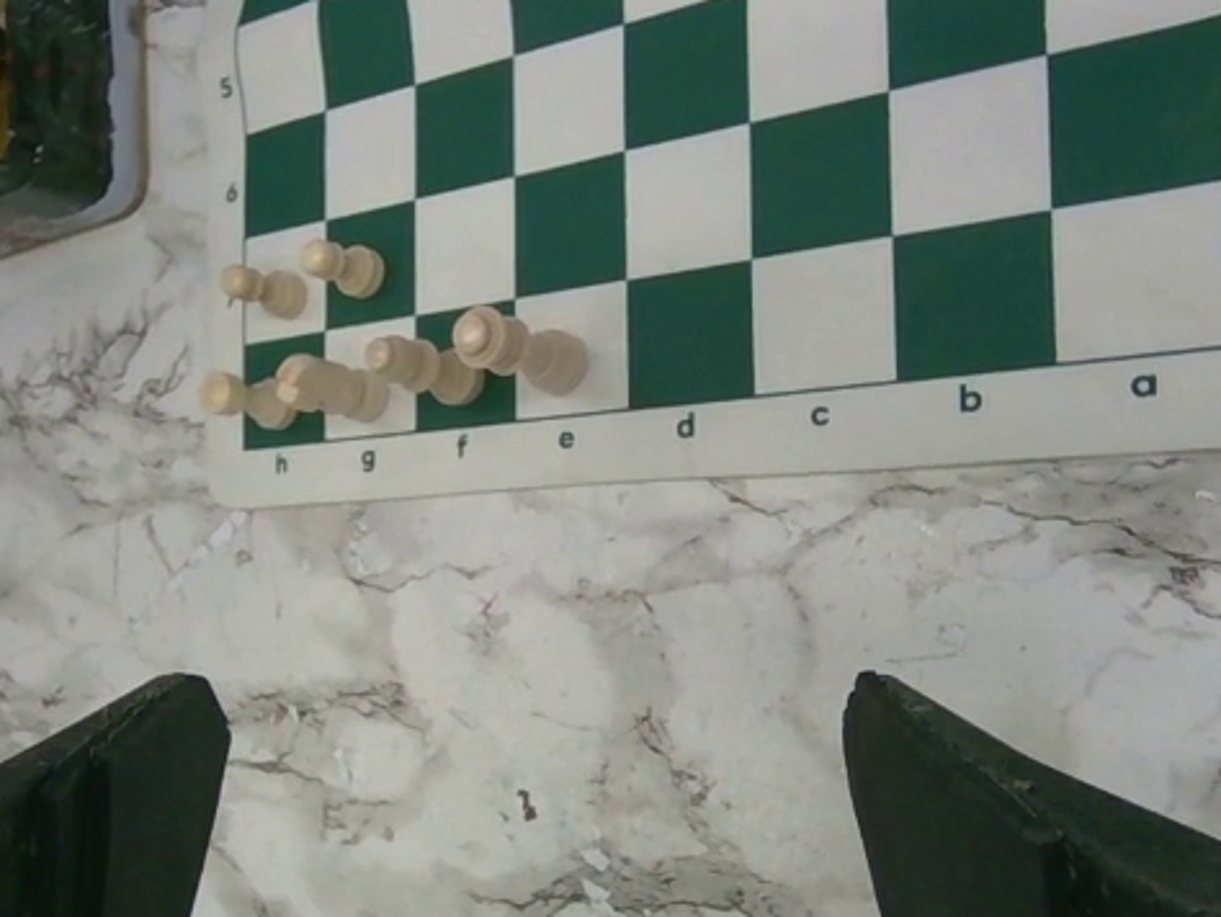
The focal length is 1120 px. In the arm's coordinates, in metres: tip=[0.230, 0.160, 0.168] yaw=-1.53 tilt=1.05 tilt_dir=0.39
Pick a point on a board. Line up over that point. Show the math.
Board: at (900, 176)
Where the gripper would land: (858, 671)
Error right in the picture ≈ 0.016 m
Error up in the picture ≈ 0.123 m
Picture right, in the arm's axes = (cos(yaw), sin(yaw)) = (cos(-1.53), sin(-1.53)) = (0.041, -0.999)
Picture up, in the arm's axes = (-sin(yaw), cos(yaw)) = (0.999, 0.041)
Move = error right × picture right + error up × picture up = 0.016 × (0.041, -0.999) + 0.123 × (0.999, 0.041) = (0.124, -0.011) m
New position = tip + move = (0.230, 0.160) + (0.124, -0.011) = (0.354, 0.149) m
Distance to move = √(0.124² + (-0.011)²) = 0.124 m
Already lined up (within 0.02 m)? 0.124 ≥ 0.02, so no
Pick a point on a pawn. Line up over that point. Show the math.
Pawn: at (428, 369)
Where the gripper would land: (858, 671)
Error right in the picture ≈ -0.112 m
Error up in the picture ≈ 0.086 m
Picture right, in the arm's axes = (cos(yaw), sin(yaw)) = (cos(-1.53), sin(-1.53)) = (0.041, -0.999)
Picture up, in the arm's axes = (-sin(yaw), cos(yaw)) = (0.999, 0.041)
Move = error right × picture right + error up × picture up = -0.112 × (0.041, -0.999) + 0.086 × (0.999, 0.041) = (0.081, 0.115) m
New position = tip + move = (0.230, 0.160) + (0.081, 0.115) = (0.311, 0.275) m
Distance to move = √(0.081² + 0.115²) = 0.141 m
Already lined up (within 0.02 m)? 0.141 ≥ 0.02, so no
